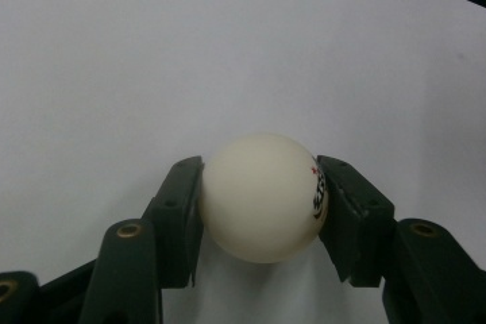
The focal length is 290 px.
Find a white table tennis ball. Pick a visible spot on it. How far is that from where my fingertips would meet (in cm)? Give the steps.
Where the fingertips would meet: at (256, 181), depth ≈ 11.4 cm
White table tennis ball: at (263, 200), depth ≈ 6.4 cm
Forward = object depth − fingertip depth = 6.4 − 11.4 = -5.0 cm
Right of the fingertips ≈ -0.2 cm
Down from the fingertips ≈ 0.1 cm
Distance = √(forward² + right² + down²) = √((-5.0)² + (-0.2)² + 0.1²) = 5.0 cm
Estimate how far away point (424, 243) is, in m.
0.061
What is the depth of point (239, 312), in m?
0.097
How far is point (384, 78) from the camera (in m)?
0.174
